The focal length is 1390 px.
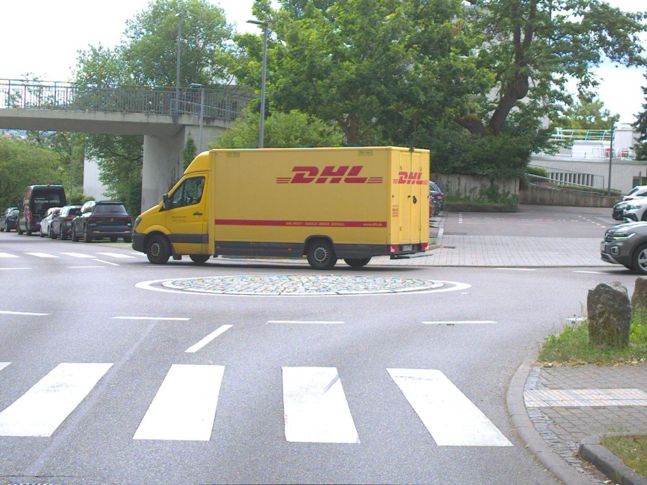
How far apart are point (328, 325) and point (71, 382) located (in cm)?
603

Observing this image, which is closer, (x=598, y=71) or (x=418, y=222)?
(x=418, y=222)

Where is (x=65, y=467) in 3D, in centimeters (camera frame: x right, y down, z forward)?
(-150, 130, 804)

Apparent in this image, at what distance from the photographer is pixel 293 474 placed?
8020 mm

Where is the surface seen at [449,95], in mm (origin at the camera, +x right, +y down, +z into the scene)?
(3607, -4167, 39672)

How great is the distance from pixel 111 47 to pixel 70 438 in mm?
62487

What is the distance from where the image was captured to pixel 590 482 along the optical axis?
7925 millimetres

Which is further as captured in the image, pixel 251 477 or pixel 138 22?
pixel 138 22

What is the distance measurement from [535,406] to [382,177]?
62.9ft

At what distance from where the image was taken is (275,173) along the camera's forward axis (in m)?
30.9

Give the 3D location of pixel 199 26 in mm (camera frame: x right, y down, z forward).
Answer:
(-6166, -10656, 68638)

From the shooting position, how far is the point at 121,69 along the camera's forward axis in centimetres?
6901

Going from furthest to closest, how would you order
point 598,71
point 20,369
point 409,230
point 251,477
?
point 598,71 → point 409,230 → point 20,369 → point 251,477

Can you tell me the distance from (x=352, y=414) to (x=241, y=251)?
21040mm

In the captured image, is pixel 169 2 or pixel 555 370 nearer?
pixel 555 370

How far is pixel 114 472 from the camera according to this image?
7.91 meters

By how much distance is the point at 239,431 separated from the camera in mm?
9428

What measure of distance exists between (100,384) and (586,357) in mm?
4862

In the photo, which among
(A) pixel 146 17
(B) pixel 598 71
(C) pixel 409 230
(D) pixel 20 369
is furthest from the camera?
(A) pixel 146 17

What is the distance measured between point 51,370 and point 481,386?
3.83 m

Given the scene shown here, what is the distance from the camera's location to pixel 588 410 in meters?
10.6

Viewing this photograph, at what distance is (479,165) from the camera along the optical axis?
62206 mm

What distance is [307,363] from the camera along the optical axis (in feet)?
44.0
